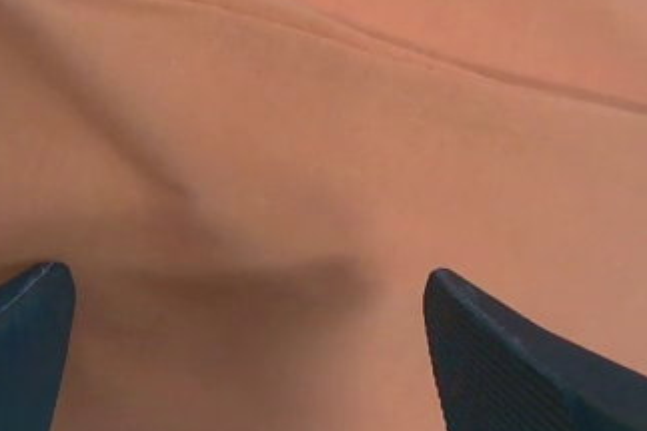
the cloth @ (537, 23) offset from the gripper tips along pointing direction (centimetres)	6.9
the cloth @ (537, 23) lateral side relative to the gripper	right
